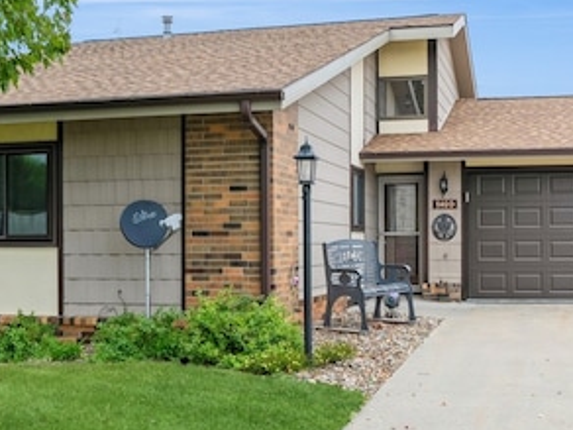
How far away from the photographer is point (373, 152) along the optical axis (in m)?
12.1

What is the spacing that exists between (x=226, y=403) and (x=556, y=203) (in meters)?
8.53

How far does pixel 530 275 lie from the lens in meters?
12.4

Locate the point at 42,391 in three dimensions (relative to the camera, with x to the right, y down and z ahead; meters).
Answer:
(-1.77, 1.29, 5.76)

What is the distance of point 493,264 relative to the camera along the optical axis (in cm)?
1252

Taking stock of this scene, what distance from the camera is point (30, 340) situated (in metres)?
8.63

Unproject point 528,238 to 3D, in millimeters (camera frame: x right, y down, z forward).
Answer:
(3991, 388, 12360)

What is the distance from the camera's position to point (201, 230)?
8.48 meters

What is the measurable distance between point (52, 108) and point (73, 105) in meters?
0.28

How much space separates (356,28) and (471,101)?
3916 mm

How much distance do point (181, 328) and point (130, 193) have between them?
175cm

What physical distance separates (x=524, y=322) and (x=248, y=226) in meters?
3.94

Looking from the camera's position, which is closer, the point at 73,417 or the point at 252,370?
the point at 73,417

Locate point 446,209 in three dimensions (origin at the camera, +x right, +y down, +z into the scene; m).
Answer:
(2.67, -0.09, 12.64)

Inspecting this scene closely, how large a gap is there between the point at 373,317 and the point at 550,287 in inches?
151

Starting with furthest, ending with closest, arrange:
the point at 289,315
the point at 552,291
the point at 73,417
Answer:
the point at 552,291 > the point at 289,315 > the point at 73,417

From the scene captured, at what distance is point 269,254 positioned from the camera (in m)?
8.11

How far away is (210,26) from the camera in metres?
14.3

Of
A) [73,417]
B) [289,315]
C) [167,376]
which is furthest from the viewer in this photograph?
[289,315]

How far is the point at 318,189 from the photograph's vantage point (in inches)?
381

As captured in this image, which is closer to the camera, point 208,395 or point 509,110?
point 208,395

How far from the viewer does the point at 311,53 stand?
10.1 metres

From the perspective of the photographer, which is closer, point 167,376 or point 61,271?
point 167,376
